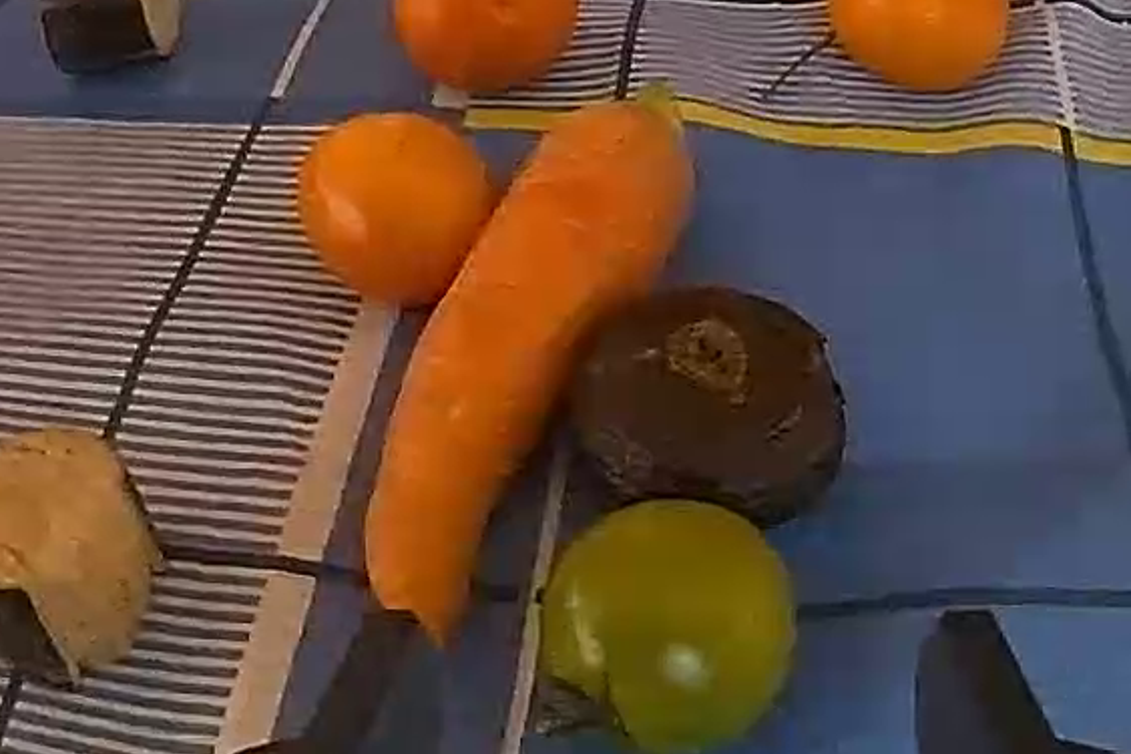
Vertical direction of the carrot from the dark round fruit @ column 706, row 397 in the frame: up
In camera directions, the dark round fruit @ column 706, row 397 must be moved to the green fruit @ column 661, row 596 by 0.2 in to the left, 0.9 in down and 1.1 in back.
